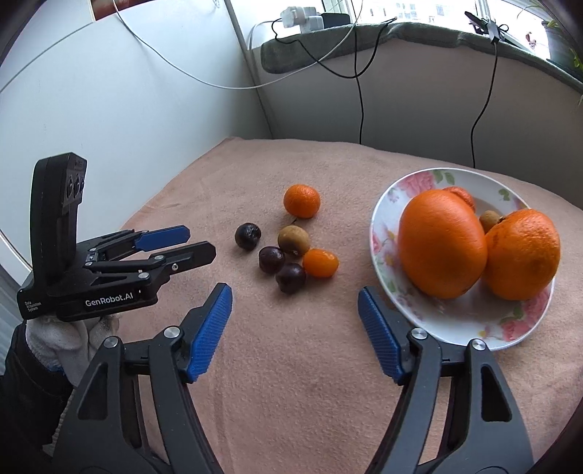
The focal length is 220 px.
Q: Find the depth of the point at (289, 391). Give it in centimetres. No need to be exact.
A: ~12 cm.
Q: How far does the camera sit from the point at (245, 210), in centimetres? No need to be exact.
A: ~27 cm.
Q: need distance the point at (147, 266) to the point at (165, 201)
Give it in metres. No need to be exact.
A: ~0.27 m.
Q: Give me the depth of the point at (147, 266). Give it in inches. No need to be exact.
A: ~5 in.
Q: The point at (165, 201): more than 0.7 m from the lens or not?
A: No.
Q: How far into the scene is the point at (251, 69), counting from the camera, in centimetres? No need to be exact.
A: ~45 cm.
